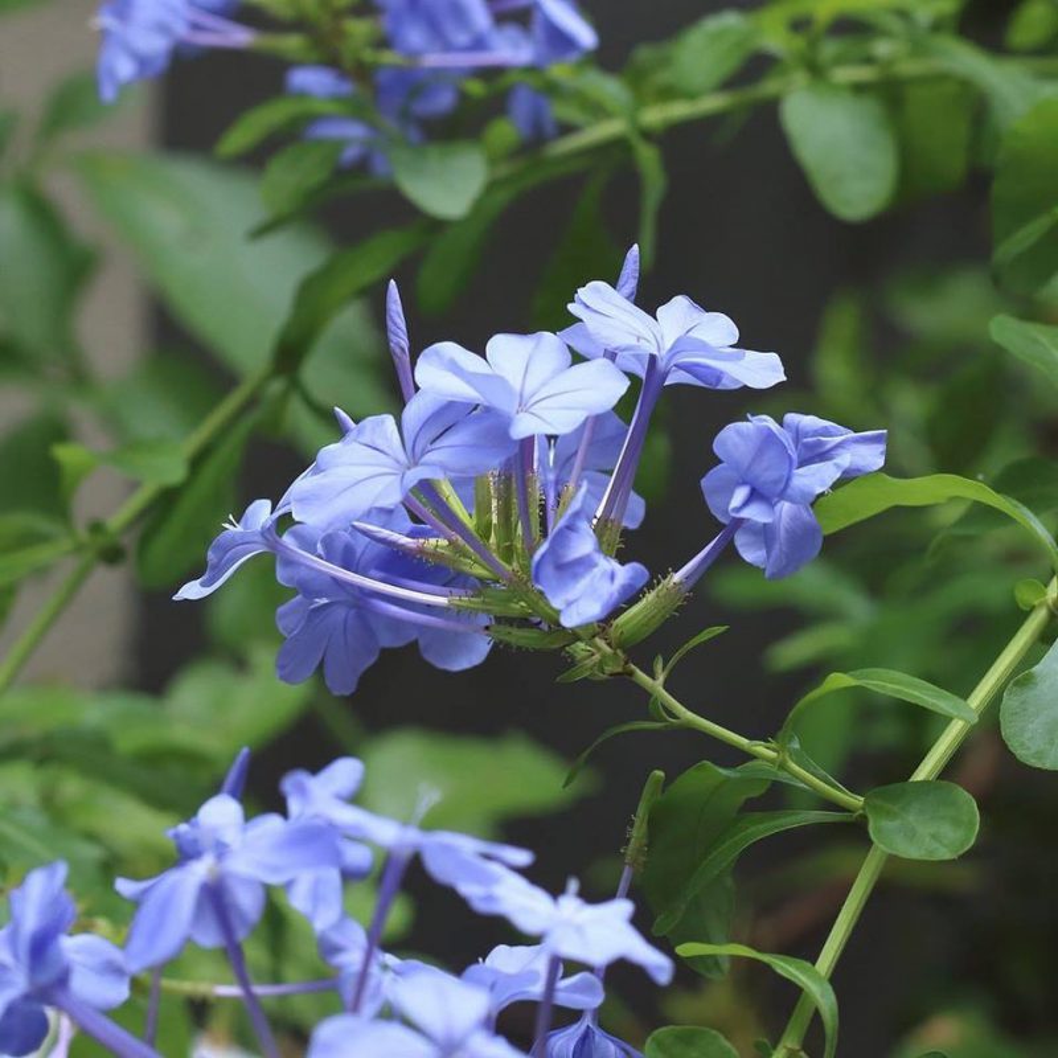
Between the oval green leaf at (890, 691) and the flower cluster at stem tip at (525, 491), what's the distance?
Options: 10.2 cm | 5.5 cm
5.5 cm
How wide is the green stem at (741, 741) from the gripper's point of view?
0.2 cm
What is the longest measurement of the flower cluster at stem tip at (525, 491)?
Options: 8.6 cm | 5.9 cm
8.6 cm
